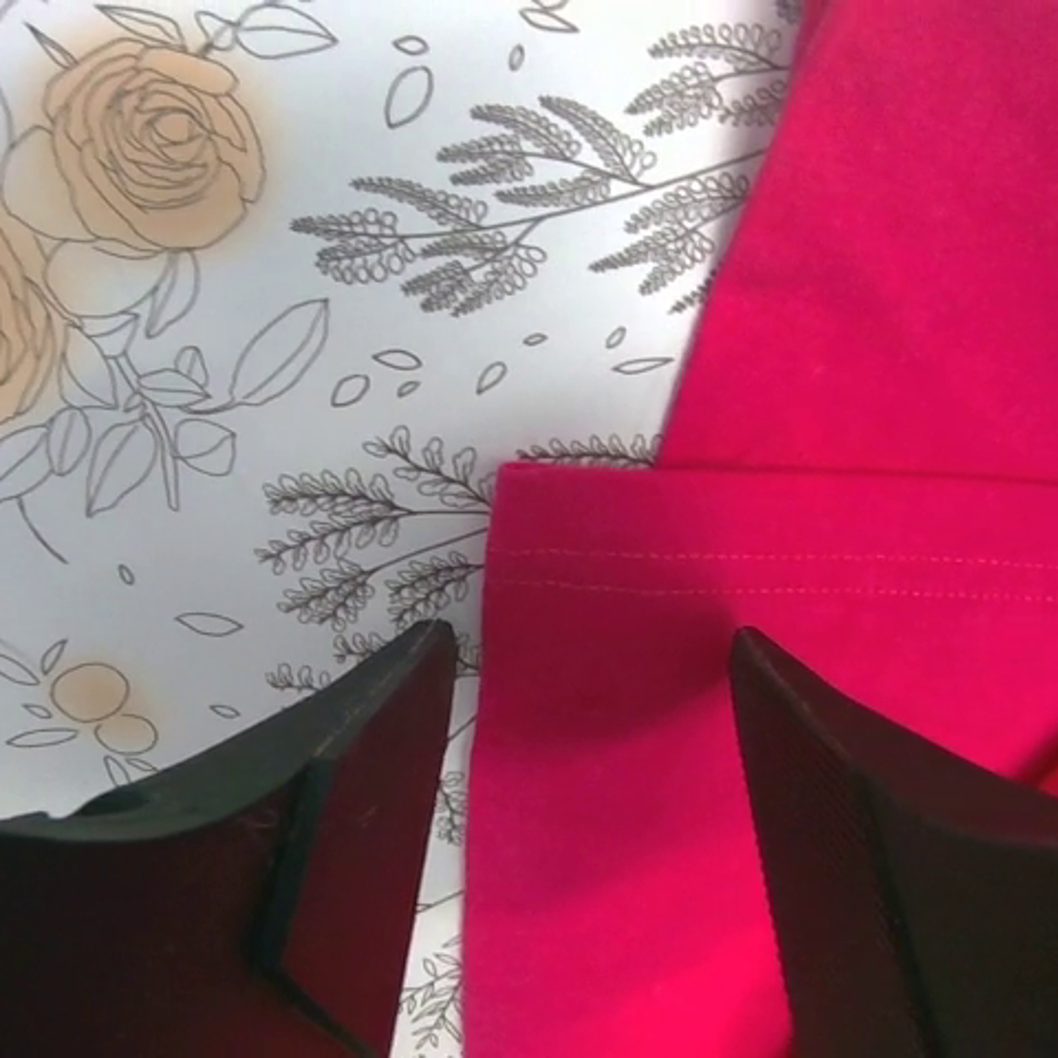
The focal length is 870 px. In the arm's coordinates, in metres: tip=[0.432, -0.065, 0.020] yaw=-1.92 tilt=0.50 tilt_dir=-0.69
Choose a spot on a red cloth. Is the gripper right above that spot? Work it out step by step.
Red cloth: at (1019, 270)
Going straight down, the gripper lands at: (580, 627)
Gap right in the image ≈ 0.070 m
Gap up in the image ≈ 0.061 m
Image right, in the arm's axes = (cos(yaw), sin(yaw)) = (cos(-1.92), sin(-1.92)) = (-0.342, -0.940)
Image up, in the arm's axes = (-sin(yaw), cos(yaw)) = (0.940, -0.342)
Move = gap right × image right + gap up × image up = 0.070 × (-0.342, -0.940) + 0.061 × (0.940, -0.342) = (0.033, -0.087) m
New position = tip + move = (0.432, -0.065) + (0.033, -0.087) = (0.465, -0.152) m
Distance to move = √(0.033² + (-0.087)²) = 0.093 m
Lined up (within 0.02 m)? 0.093 ≥ 0.02, so no
